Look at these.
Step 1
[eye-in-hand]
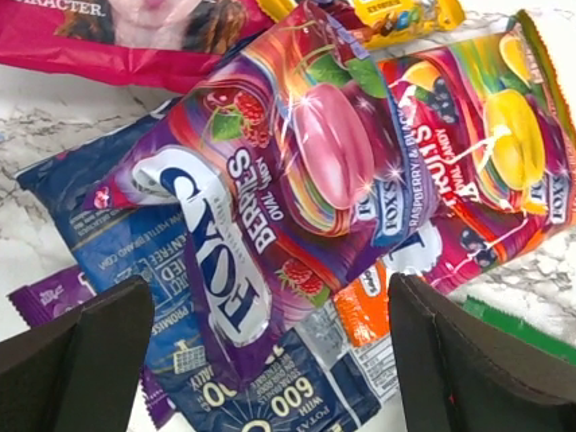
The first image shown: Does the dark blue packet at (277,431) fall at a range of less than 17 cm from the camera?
no
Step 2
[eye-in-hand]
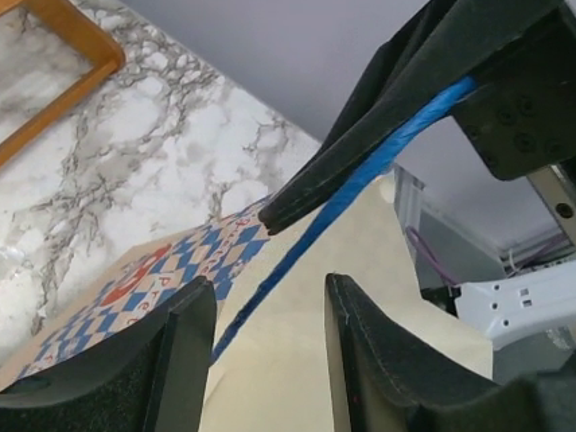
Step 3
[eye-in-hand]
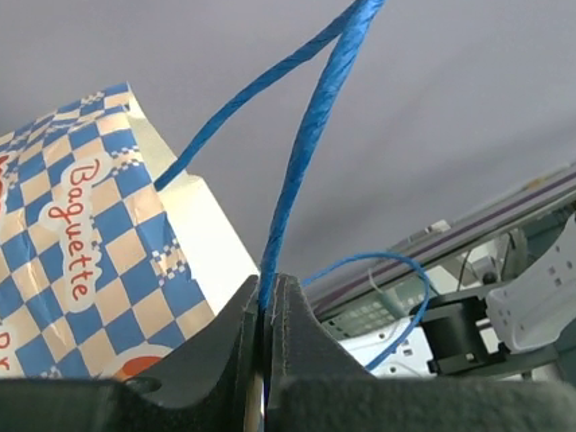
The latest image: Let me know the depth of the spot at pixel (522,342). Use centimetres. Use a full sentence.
The camera's distance to the spot at pixel (522,342) comes out to 48.2 cm.
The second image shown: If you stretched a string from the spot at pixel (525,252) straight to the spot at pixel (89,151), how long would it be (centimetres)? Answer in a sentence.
From the spot at pixel (525,252) to the spot at pixel (89,151) it is 67.5 cm.
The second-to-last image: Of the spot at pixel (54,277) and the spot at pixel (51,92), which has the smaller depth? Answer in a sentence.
Checking the spot at pixel (54,277) against the spot at pixel (51,92), the one with less depth is the spot at pixel (54,277).
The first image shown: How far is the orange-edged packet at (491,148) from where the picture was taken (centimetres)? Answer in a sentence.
By my estimate, the orange-edged packet at (491,148) is 27.2 cm from the camera.
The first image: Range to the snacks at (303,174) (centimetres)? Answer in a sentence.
The snacks at (303,174) lie at roughly 21.1 cm from the camera.
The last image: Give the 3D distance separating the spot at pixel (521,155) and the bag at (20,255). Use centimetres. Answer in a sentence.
The estimated distance from the bag at (20,255) to the spot at pixel (521,155) is 64.9 cm.
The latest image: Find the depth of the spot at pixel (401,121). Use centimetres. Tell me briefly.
The spot at pixel (401,121) sits 63.6 cm from the camera.
